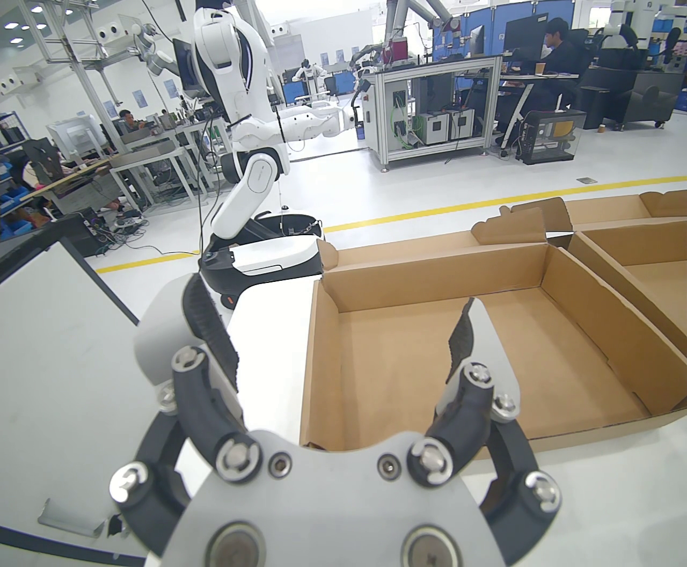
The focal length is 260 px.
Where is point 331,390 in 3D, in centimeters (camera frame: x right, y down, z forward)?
(-0.3, 10.4, 25.8)

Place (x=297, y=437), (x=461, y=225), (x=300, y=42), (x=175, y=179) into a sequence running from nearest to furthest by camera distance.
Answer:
(x=297, y=437)
(x=461, y=225)
(x=175, y=179)
(x=300, y=42)

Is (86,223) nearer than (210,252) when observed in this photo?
No

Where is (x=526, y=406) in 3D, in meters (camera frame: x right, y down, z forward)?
(0.187, 0.116, 0.240)

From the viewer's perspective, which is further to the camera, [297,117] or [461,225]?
[461,225]

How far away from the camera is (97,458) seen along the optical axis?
37.9 centimetres

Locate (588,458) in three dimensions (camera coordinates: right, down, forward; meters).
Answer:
(0.219, 0.148, 0.199)

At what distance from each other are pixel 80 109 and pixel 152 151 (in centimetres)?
254.9

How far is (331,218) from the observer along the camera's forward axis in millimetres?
2311

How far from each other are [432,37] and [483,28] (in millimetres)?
577

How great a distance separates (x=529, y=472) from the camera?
2.50 inches

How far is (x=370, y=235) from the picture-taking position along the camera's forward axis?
6.527ft

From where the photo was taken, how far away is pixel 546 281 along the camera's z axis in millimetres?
338

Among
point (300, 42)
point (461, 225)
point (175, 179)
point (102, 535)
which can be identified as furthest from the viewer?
point (300, 42)

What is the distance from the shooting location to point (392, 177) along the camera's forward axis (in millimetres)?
2759

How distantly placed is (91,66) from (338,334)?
17.555 ft

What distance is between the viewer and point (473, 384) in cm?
7.8

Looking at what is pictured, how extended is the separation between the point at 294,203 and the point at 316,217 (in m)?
0.47

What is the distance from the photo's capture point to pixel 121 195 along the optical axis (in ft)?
11.58

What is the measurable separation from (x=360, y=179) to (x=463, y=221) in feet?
4.54

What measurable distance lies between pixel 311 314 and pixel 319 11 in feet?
18.37

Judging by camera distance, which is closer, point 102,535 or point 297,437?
point 297,437

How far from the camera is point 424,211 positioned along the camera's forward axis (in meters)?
2.12
